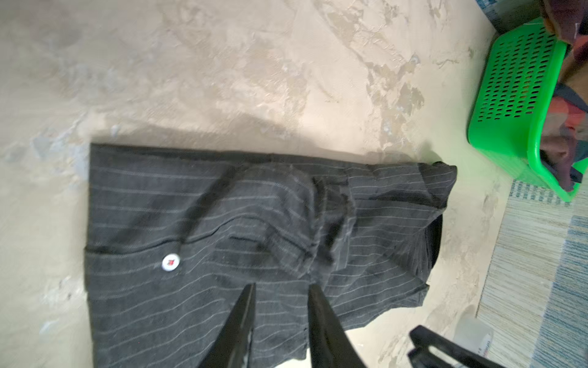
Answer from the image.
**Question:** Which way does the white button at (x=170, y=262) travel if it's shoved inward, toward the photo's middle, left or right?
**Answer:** Right

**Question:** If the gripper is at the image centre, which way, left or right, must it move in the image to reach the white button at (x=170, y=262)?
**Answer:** Left

